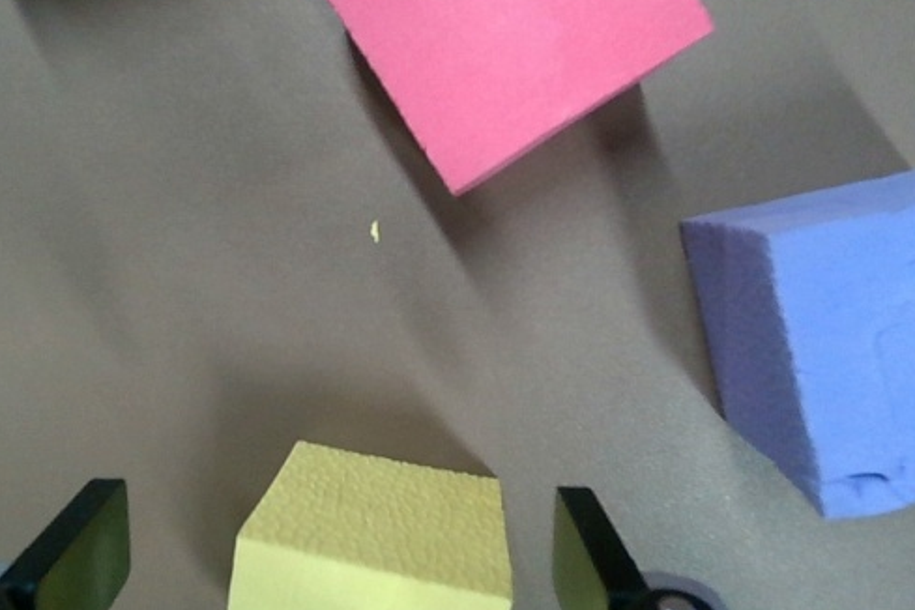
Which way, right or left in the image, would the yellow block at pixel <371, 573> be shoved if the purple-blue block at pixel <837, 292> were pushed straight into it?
left
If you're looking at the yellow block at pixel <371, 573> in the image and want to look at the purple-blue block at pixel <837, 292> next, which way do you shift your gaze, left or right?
right
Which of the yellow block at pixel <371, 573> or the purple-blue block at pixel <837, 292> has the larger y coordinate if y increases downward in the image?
the yellow block
